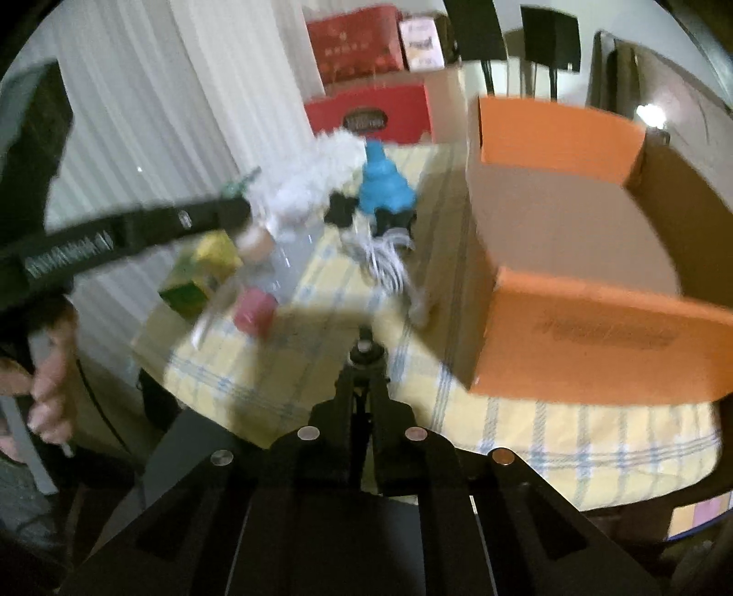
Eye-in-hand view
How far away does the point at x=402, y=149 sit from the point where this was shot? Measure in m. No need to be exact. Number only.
0.36
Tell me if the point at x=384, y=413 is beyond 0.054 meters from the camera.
yes
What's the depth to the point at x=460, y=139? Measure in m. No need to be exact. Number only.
0.64
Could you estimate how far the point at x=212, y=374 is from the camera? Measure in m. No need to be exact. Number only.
0.19
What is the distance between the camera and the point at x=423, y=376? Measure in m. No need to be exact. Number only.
0.16
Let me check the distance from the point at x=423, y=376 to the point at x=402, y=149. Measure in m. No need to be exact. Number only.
0.34
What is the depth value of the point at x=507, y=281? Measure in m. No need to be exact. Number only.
0.07
